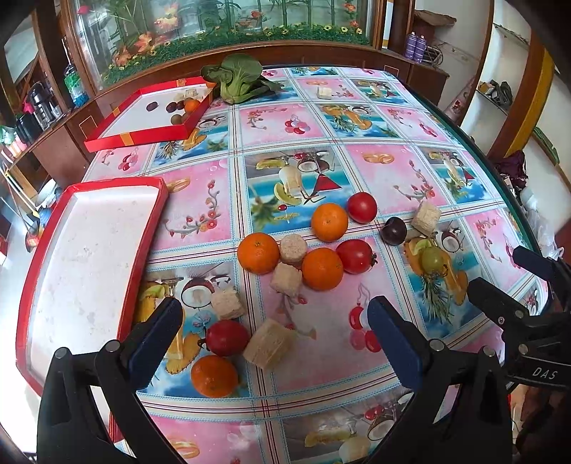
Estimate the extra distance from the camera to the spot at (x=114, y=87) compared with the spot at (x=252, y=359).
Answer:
~26.2 inches
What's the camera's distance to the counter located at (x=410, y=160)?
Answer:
~11.0 inches
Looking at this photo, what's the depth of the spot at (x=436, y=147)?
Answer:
~11.9 inches
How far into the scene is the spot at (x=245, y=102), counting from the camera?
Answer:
~15.0 inches
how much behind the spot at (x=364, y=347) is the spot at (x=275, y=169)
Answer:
~4.4 inches
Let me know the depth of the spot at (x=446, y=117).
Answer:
~14.4 inches
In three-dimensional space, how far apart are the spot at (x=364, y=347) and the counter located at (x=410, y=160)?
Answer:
~10.9 inches
